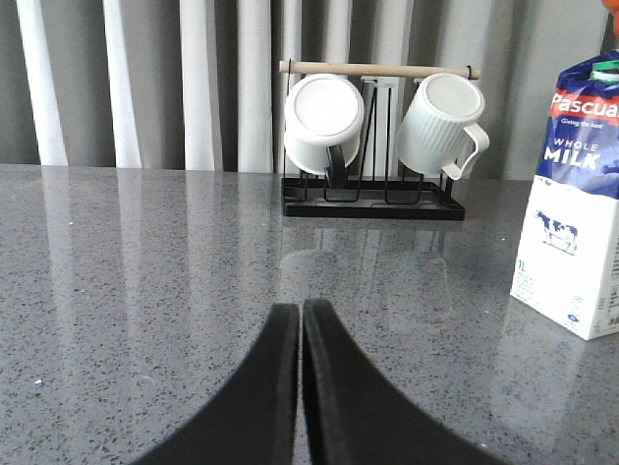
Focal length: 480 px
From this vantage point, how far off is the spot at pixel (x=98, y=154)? Somewhere near 0.782 meters.
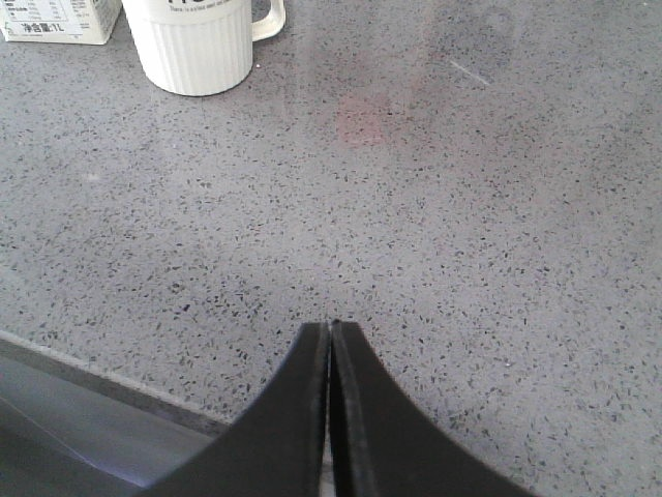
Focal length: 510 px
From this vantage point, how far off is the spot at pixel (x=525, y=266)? Somewhere near 0.278 meters.
